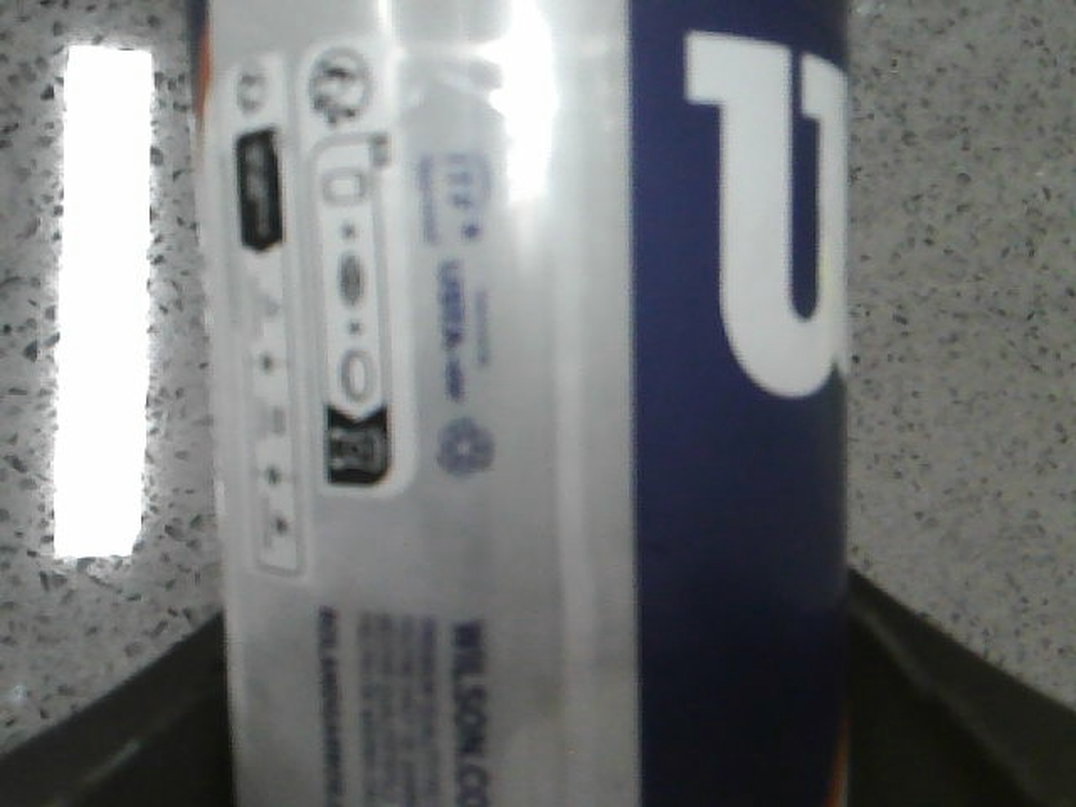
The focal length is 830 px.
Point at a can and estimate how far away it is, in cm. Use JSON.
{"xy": [523, 406], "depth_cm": 6.5}
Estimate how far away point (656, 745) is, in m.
0.070
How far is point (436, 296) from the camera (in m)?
0.065
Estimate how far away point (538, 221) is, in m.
0.064
